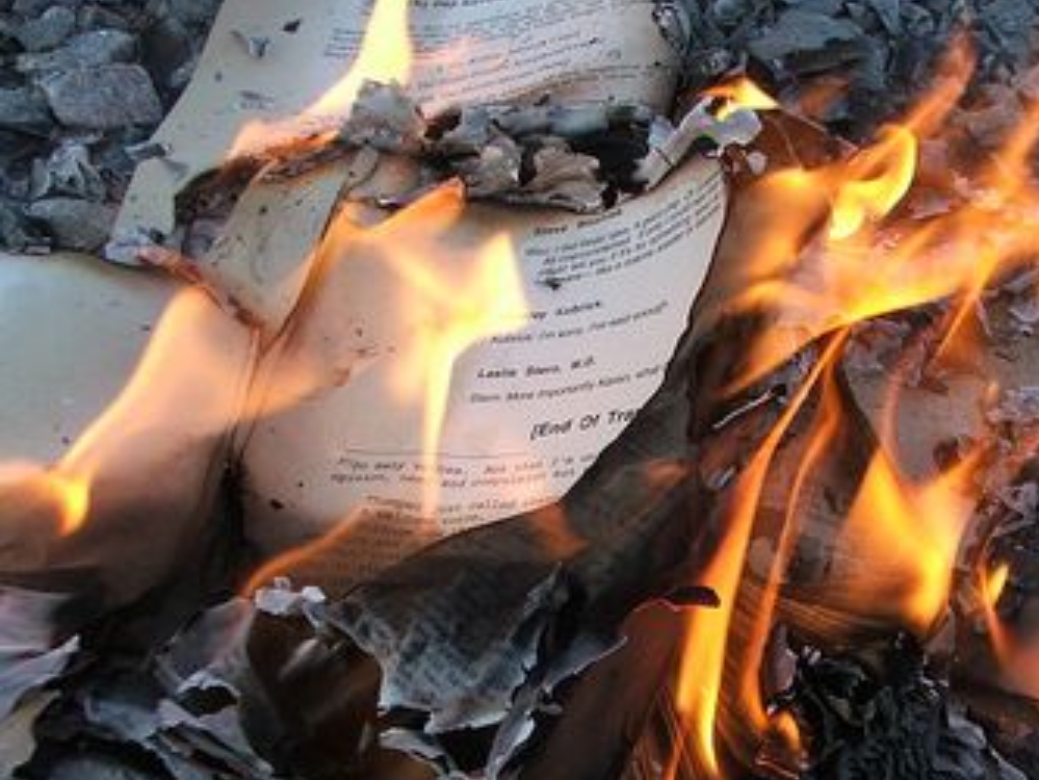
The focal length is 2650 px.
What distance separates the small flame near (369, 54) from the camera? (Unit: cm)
85.9 cm

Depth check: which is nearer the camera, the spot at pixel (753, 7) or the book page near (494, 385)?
the book page near (494, 385)

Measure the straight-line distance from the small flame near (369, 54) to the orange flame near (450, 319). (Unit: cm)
15.3 cm

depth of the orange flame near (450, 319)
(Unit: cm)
74.4 cm

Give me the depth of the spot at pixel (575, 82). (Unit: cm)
83.3 cm

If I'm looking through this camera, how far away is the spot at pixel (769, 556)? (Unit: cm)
66.4 cm

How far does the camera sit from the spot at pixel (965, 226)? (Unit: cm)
73.5 cm

